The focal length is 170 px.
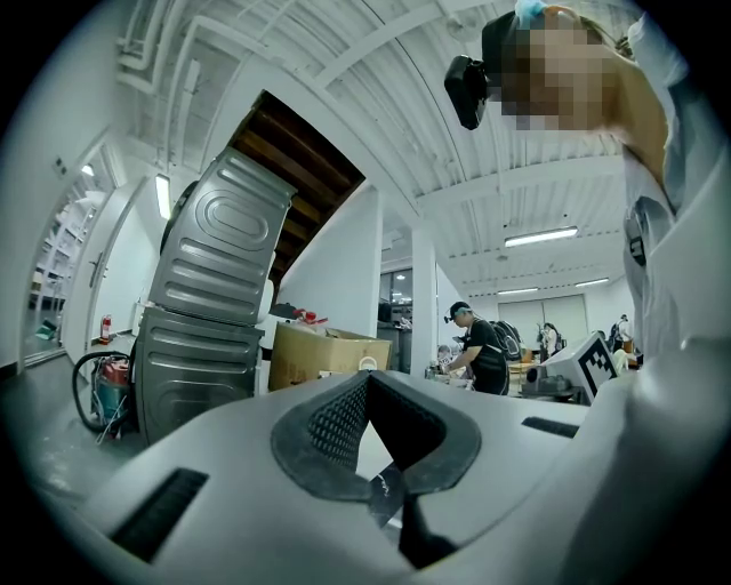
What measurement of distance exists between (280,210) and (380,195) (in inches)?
49.23

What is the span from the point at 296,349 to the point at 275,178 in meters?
0.976

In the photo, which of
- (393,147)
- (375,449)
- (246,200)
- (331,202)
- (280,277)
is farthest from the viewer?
(280,277)

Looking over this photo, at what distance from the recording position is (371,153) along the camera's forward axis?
4.312 feet

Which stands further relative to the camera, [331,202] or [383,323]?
[331,202]

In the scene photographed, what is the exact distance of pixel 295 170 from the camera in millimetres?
1429

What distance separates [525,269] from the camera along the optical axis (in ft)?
11.592

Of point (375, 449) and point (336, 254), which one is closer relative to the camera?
point (375, 449)

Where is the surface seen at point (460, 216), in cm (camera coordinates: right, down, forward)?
(147.0, -113.4, 236.2)

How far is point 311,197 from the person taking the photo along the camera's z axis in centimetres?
174.0

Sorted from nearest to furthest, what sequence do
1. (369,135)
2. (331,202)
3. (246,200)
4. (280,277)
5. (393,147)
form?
1. (246,200)
2. (369,135)
3. (393,147)
4. (331,202)
5. (280,277)

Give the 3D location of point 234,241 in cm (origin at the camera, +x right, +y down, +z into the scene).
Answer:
(-60.0, -22.1, 66.8)

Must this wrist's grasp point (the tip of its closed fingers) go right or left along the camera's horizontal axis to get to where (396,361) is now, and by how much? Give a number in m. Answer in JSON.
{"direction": "right", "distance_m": 0.343}

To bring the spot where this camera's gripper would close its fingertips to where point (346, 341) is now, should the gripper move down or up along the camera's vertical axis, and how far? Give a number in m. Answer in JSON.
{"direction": "down", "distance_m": 0.193}

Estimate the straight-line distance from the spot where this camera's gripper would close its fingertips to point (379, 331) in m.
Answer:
1.532

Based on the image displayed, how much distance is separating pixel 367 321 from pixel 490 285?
15.579ft

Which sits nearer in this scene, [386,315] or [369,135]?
[369,135]

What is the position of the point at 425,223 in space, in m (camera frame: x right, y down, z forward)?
(0.846, -0.942, 2.289)

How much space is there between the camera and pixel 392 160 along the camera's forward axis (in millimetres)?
1549

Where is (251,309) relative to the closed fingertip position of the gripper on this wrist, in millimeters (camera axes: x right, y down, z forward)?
(-534, 36, 604)

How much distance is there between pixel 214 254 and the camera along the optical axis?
1.951 ft

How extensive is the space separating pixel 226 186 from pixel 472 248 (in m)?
3.860

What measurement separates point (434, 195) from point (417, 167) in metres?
0.454

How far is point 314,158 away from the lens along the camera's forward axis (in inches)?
55.18

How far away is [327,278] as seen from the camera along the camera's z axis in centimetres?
183.2

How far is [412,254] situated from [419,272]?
11.99 inches

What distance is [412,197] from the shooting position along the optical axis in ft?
6.362
